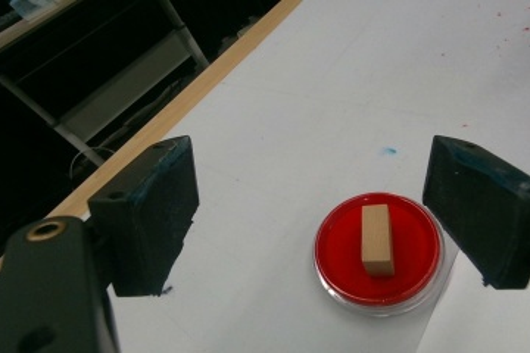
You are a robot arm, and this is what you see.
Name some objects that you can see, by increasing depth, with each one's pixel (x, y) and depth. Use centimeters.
- wooden block: [377, 247]; 17.1 cm
- red round lid: [417, 247]; 18.8 cm

